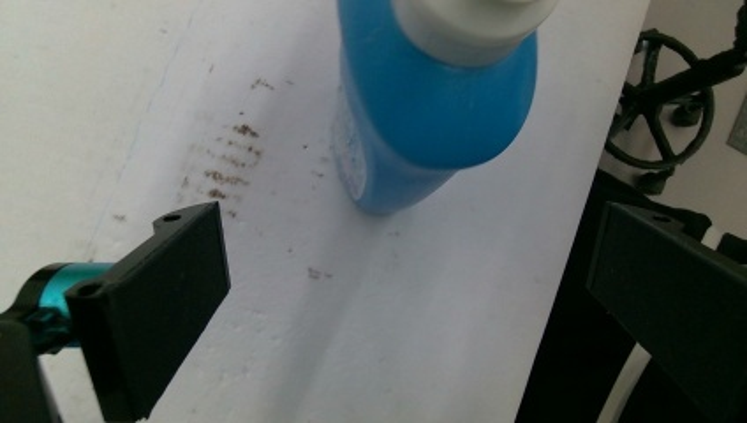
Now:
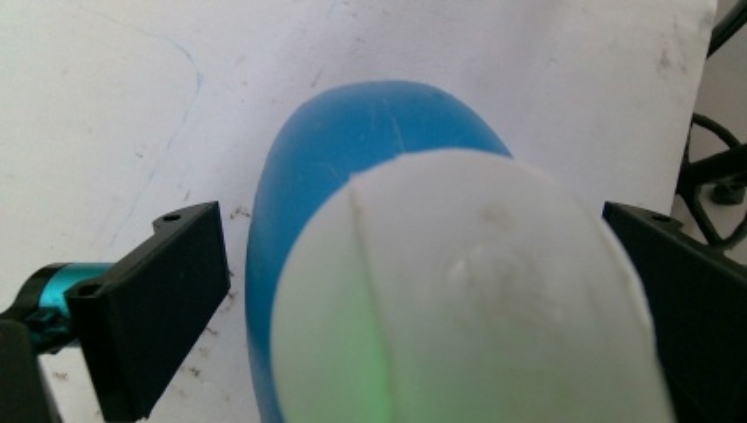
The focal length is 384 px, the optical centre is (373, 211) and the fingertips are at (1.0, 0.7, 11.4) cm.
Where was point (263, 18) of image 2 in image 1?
out of view
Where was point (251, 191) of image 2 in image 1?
[273, 64]
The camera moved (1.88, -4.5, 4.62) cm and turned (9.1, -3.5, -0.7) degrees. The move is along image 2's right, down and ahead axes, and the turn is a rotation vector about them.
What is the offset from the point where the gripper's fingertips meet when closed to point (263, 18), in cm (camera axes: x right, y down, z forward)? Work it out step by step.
Same point in image 1: out of view, so can't triangulate
Estimated depth ≈ 25.1 cm
Right of the camera = (x − centre x) × depth / focal length = (263 − 373) × 25.1 / 384 = -7.2 cm
Down from the camera = (y − centre y) × depth / focal length = (18 − 211) × 25.1 / 384 = -12.6 cm
From the fingertips = (right, down, depth) − fingertips = (-7.2, -12.6, 25.1) − (1.0, 0.7, 11.4) = (-8.2, -13.3, 13.7) cm
Between the fingers? no
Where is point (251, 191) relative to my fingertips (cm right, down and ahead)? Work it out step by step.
Same point in image 1: (273, 64)
Lens distortion: small
With the camera's turn undone = (273, 64) rotated by (-9.1, 3.5, 0.7) degrees = (303, 131)
Parallax in y = 131 − 191 = -60 px
Pixels from centre = 131 − 211 = -80 px
Depth = (focal length × move down − pixels from centre × move ahead) / parallax = (384 × (-4.5) − (-80) × 4.62) / (-60) = (-1728 − (-369.6)) / (-60) = -1358.4 / (-60) = 22.6 cm
Right of the camera = (x − centre x) × depth / focal length = (251 − 373) × 22.6 / 384 = -7.2 cm
Down from the camera = (y − centre y) × depth / focal length = (191 − 211) × 22.6 / 384 = -1.2 cm
From the fingertips = (right, down, depth) − fingertips = (-7.2, -1.2, 22.6) − (1.0, 0.7, 11.4) = (-8.2, -1.9, 11.2) cm
Between the fingers? no
